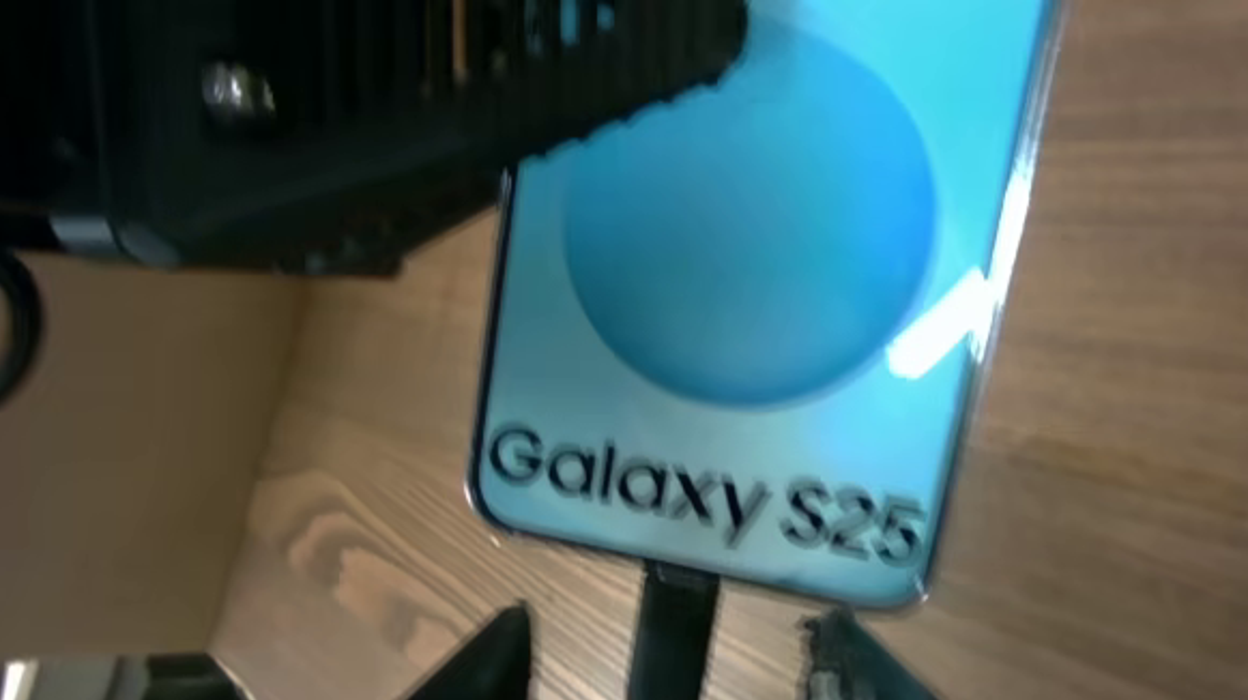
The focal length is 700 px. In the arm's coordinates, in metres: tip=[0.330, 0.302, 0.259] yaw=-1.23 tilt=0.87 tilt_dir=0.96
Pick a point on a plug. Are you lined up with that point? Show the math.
Plug: at (673, 632)
Where the gripper would land, going straight down: (1017, 583)
Error right in the image ≈ -0.009 m
Error up in the image ≈ 0.000 m
Image right, in the arm's axes = (cos(yaw), sin(yaw)) = (cos(-1.23), sin(-1.23)) = (0.334, -0.942)
Image up, in the arm's axes = (-sin(yaw), cos(yaw)) = (0.942, 0.334)
Move = error right × image right + error up × image up = -0.009 × (0.334, -0.942) + 0.000 × (0.942, 0.334) = (-0.003, 0.008) m
Goal = tip + move = (0.330, 0.302) + (-0.003, 0.008) = (0.327, 0.310) m
Distance to move = √((-0.003)² + 0.008²) = 0.009 m
Lined up (within 0.02 m)? 0.009 < 0.02, so yes
